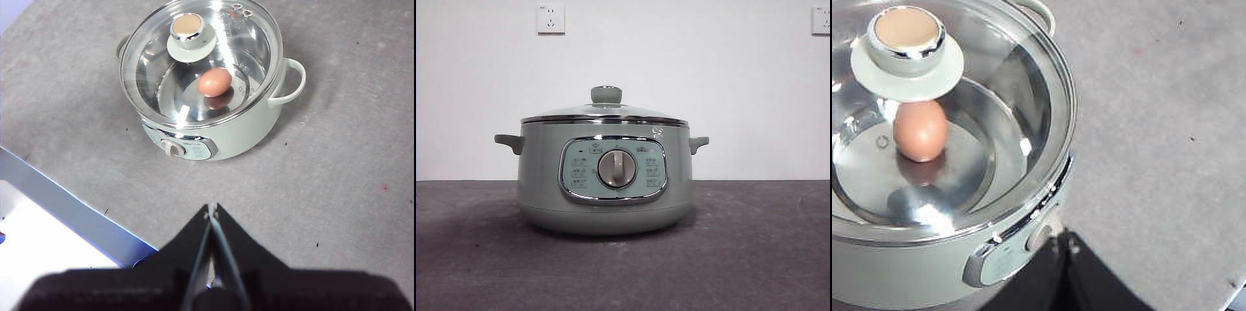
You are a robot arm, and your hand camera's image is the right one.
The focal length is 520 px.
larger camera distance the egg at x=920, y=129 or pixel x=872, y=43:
The egg at x=920, y=129
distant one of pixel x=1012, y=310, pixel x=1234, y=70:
Pixel x=1234, y=70
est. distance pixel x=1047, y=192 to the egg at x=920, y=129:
14.1 centimeters
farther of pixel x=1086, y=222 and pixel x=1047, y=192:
Pixel x=1086, y=222
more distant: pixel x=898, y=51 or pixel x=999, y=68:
Pixel x=999, y=68
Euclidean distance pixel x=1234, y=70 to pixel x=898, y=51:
45.1 centimeters
